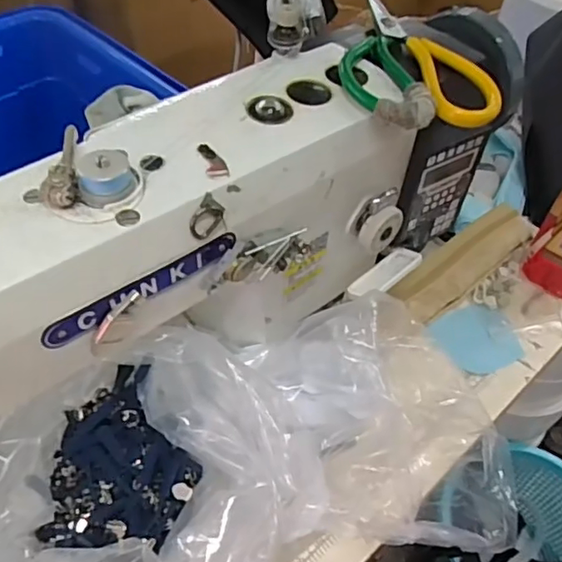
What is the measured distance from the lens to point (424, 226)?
496 millimetres

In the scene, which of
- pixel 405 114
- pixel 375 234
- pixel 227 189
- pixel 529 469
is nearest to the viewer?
pixel 227 189

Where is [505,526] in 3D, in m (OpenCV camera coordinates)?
(0.138, 0.150, 0.348)

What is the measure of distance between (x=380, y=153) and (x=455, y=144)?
0.222ft

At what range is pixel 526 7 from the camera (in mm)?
845

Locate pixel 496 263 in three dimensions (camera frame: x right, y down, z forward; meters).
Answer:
(0.209, -0.017, 0.552)

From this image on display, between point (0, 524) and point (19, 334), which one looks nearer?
point (19, 334)

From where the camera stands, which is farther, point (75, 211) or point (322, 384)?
point (322, 384)

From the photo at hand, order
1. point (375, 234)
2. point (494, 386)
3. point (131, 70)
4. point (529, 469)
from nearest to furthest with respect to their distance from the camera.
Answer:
point (375, 234), point (494, 386), point (529, 469), point (131, 70)

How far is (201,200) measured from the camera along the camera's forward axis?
31.2 cm

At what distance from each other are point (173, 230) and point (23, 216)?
0.244 feet

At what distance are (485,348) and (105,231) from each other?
0.362m

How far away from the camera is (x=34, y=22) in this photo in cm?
110.3

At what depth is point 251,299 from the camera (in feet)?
1.377

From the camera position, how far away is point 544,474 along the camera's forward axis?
941 millimetres

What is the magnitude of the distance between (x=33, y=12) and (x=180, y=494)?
1.010 meters

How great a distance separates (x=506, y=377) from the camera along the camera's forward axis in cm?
49.9

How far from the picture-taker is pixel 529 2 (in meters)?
0.837

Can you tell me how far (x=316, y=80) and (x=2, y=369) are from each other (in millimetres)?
264

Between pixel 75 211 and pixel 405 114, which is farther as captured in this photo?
pixel 405 114

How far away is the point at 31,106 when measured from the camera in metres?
1.186

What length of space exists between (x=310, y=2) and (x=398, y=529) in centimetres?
50.2

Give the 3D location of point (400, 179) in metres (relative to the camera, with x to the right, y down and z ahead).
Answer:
(0.091, -0.077, 0.433)
